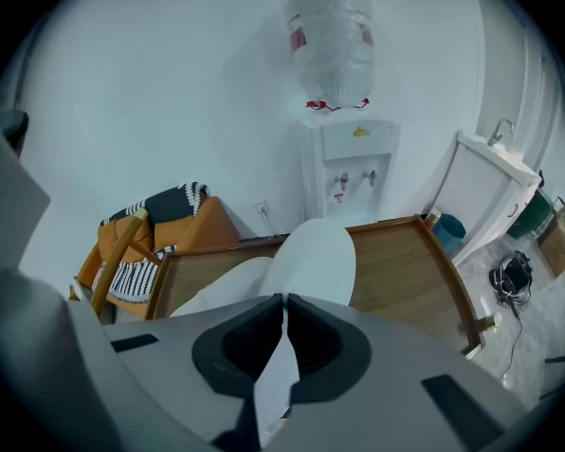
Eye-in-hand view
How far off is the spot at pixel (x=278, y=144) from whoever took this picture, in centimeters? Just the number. 61.5
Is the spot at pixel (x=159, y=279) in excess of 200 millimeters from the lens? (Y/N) Y.
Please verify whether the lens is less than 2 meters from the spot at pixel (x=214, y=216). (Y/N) Y.
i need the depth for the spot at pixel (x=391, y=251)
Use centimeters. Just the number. 23.0
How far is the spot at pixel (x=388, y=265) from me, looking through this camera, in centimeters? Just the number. 21.6
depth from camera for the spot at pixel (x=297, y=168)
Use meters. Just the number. 0.700
